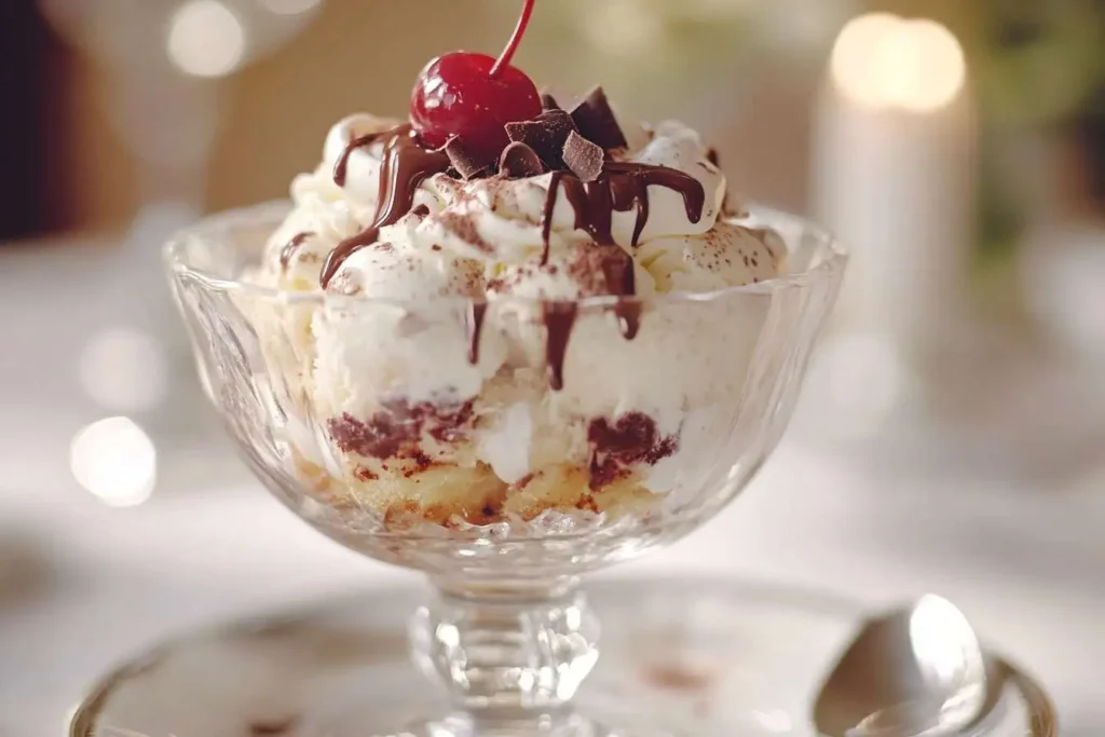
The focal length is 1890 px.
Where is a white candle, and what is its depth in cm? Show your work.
Location: (900, 174)
Edges: (886, 14), (910, 346)
Size in pixels = √((910 - 886)² + (346 - 14)²) = 333 px
Real size ≈ 11.0 cm
Distance = focal length · real size / size in pixels = 1890 · 11.0 / 333 = 62.4 cm
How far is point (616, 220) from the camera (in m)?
0.272
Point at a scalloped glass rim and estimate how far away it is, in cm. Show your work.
Location: (273, 212)
Edges: (168, 261), (842, 261)
Size in pixels = 842 - 168 = 674 px
Real size ≈ 11.0 cm
Distance = focal length · real size / size in pixels = 1890 · 11.0 / 674 = 30.8 cm
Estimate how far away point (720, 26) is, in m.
0.727
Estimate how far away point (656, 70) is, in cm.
73.0
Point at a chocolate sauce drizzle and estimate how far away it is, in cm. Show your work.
Location: (581, 198)
Edges: (335, 181), (696, 221)
Size in pixels = √((696 - 335)² + (221 - 181)²) = 363 px
Real size ≈ 5.2 cm
Distance = focal length · real size / size in pixels = 1890 · 5.2 / 363 = 27.1 cm
